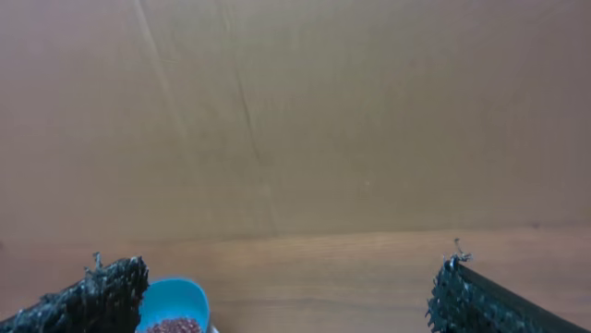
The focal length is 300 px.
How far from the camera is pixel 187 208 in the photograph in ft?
2.116

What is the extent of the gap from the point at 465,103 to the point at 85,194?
2.584 feet

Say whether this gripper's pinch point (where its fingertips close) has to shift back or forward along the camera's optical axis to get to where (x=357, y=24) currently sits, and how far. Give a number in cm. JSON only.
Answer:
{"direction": "forward", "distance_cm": 33.5}

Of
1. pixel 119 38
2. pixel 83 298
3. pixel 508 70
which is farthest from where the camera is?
pixel 119 38

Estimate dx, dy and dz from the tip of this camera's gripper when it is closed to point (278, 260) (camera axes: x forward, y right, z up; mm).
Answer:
(477, -28, -147)

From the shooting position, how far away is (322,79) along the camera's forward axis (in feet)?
1.553

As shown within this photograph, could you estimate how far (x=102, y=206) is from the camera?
2.261 ft

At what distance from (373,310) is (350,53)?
384 mm

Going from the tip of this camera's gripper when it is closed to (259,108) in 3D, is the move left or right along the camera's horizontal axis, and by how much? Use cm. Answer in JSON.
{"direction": "left", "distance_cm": 5.7}

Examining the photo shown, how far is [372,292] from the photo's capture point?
0.468 m

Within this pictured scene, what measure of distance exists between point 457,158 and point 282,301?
372 millimetres

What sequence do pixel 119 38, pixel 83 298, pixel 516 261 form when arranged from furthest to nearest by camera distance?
pixel 119 38 → pixel 516 261 → pixel 83 298

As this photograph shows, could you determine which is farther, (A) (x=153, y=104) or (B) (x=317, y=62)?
(A) (x=153, y=104)

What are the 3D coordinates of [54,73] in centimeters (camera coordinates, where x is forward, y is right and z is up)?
(55.0, -44.3, 16.9)

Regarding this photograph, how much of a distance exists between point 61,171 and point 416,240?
76.0 cm

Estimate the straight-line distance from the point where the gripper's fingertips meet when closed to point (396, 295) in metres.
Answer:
0.426

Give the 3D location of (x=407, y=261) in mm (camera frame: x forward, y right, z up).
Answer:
(509, 195, -164)

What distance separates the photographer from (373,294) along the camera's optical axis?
464 mm

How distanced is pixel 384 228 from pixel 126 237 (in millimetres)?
598

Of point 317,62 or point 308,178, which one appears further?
point 308,178

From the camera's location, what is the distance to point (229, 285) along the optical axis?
54.0 cm

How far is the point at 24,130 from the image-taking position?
623mm

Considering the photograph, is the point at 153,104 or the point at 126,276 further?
the point at 153,104

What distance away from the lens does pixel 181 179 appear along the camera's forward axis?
0.612 m

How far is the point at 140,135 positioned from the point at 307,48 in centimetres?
36.2

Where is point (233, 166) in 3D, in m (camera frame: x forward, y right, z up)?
(0.577, -0.115, -0.004)

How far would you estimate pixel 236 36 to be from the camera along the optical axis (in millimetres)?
466
